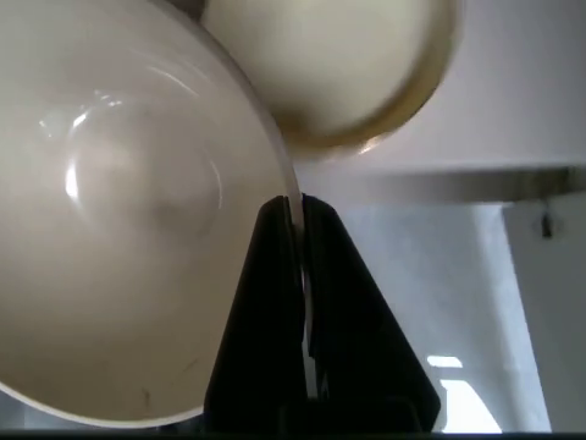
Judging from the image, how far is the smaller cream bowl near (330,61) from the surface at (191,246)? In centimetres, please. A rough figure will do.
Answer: 15
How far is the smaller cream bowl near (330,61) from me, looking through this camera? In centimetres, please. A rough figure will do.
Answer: 25
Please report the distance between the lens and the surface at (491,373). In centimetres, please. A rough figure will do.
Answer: 59
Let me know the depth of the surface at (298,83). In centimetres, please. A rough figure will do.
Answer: 25
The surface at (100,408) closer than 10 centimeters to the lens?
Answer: no
